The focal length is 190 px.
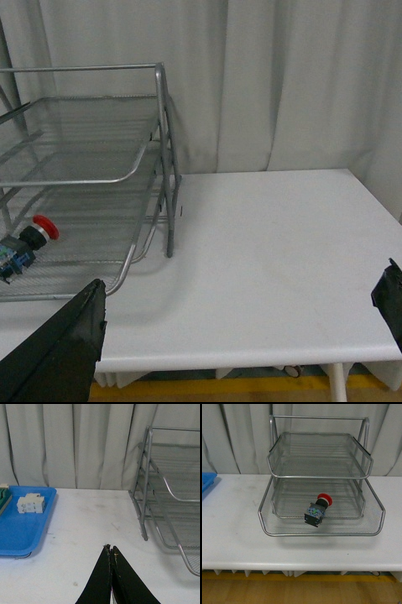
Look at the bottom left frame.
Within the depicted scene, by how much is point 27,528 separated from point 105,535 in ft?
0.72

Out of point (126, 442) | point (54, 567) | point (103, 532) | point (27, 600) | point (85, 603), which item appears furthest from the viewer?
point (126, 442)

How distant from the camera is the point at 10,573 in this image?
402 mm

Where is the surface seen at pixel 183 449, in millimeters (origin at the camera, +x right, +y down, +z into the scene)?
(276, -180, 654)

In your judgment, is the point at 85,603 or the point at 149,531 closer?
the point at 85,603

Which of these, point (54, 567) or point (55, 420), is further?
point (55, 420)

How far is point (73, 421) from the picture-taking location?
1.971ft

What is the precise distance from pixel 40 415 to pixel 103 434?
0.661ft

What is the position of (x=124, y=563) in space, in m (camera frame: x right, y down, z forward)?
(0.011, 0.026, 0.085)

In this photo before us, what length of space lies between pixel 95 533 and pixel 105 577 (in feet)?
1.52

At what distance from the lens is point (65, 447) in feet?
2.09

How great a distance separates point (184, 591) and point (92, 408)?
0.53 meters

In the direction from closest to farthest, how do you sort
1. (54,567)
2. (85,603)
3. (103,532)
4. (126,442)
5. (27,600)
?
1. (85,603)
2. (27,600)
3. (54,567)
4. (103,532)
5. (126,442)

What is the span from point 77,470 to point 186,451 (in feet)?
1.23

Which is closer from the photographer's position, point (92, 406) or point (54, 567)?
point (54, 567)

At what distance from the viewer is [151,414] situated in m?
0.59

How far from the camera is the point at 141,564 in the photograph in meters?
0.45

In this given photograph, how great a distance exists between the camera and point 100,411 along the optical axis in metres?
0.58

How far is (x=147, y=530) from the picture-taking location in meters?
0.56

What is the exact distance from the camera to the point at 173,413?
59.2cm

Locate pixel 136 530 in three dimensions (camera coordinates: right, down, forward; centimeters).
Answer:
(10.1, 7.6, 55.5)

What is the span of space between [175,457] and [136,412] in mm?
208

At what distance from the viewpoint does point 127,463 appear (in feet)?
2.24
